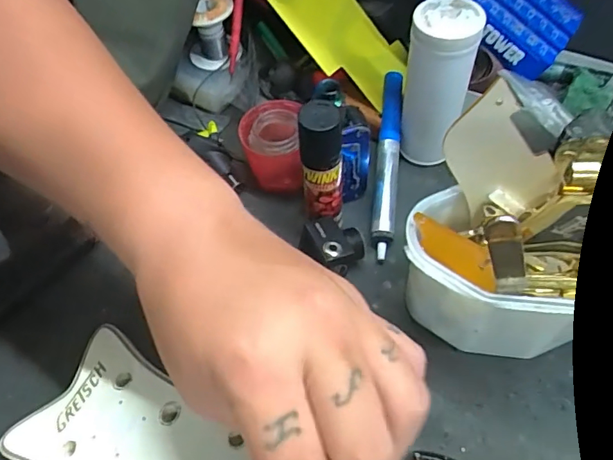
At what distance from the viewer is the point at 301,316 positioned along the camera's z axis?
180 mm

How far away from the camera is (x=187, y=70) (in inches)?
19.90

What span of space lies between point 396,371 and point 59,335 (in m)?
0.29

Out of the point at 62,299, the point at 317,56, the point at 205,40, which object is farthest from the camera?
the point at 205,40

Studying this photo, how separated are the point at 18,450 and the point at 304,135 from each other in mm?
258

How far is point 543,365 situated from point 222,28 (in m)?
0.40

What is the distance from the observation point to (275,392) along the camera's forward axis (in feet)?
0.56

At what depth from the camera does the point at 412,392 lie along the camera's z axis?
0.19 meters

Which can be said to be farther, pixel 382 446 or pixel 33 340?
pixel 33 340

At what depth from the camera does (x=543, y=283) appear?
0.30 m

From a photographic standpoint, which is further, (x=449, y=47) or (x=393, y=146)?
(x=393, y=146)

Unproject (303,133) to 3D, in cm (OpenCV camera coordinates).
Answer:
(-0.2, -6.2, 31.9)

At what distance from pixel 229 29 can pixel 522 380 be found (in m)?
0.39

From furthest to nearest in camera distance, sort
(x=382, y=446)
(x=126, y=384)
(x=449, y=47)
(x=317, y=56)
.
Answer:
(x=317, y=56), (x=449, y=47), (x=126, y=384), (x=382, y=446)

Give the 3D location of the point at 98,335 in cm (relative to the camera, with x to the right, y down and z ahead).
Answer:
(-14.2, 7.2, 33.9)

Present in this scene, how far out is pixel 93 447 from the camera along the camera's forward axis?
28.1 centimetres

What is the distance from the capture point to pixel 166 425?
0.28 meters

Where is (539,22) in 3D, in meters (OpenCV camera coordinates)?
(0.186, -0.166, 0.395)

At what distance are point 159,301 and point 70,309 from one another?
8.58 inches

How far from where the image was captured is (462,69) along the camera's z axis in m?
0.36

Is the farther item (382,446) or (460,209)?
(460,209)

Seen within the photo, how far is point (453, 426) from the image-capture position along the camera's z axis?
0.33 metres

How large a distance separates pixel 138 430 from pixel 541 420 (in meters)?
0.26
